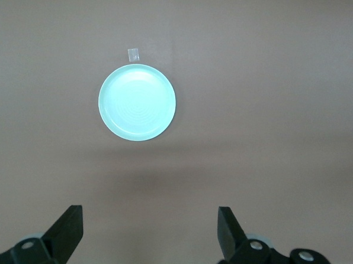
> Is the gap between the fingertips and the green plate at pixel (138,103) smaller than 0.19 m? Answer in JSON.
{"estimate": false}
